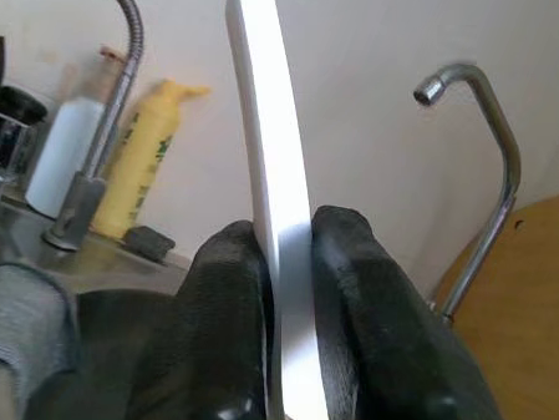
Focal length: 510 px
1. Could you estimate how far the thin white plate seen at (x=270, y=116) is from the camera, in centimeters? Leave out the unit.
9.5
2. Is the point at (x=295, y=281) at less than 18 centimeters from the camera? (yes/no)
Yes
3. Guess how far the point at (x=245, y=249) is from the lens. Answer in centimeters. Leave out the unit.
8.6
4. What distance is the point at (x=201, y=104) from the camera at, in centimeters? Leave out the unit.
58.8
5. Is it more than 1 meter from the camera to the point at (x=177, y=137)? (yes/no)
No
